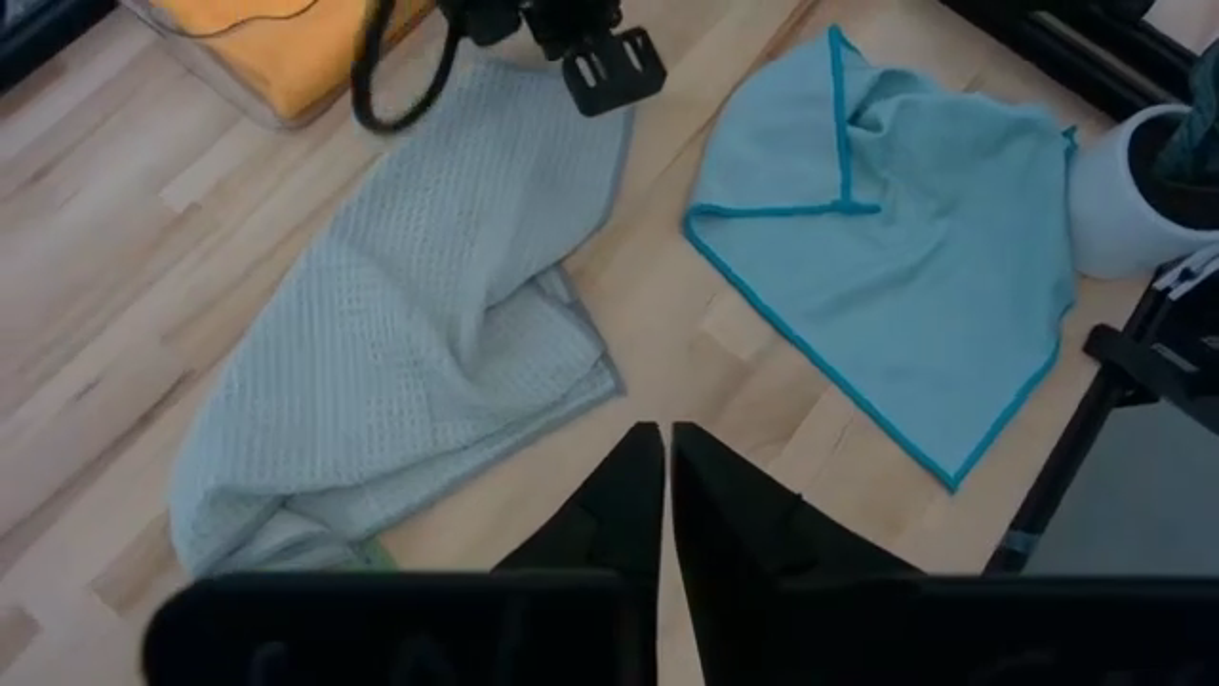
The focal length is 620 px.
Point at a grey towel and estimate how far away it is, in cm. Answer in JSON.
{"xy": [421, 343], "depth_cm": 39.1}
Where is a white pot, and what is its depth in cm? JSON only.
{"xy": [1143, 191], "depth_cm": 40.3}
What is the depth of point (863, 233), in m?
0.447
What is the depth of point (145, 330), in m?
0.398
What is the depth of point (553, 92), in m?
0.458
